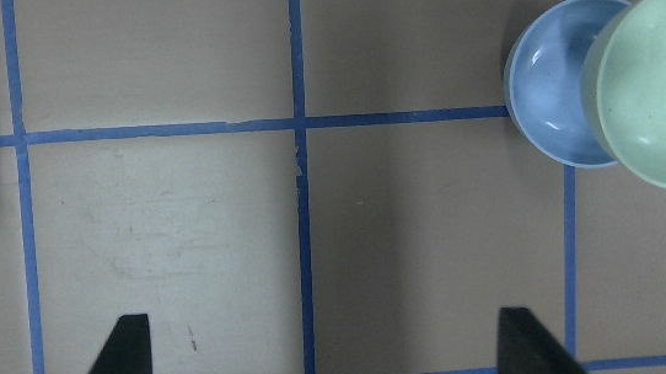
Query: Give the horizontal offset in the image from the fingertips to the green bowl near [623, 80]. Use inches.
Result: right: 10.7 inches
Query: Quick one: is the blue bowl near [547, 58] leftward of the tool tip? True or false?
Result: false
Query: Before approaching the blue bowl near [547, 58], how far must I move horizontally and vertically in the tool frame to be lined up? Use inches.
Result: right: 8.6 inches and up: 2.8 inches
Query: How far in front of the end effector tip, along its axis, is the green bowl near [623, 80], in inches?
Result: approx. 12.6 inches
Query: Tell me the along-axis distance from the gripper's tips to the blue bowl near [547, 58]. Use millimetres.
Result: approx. 344 millimetres
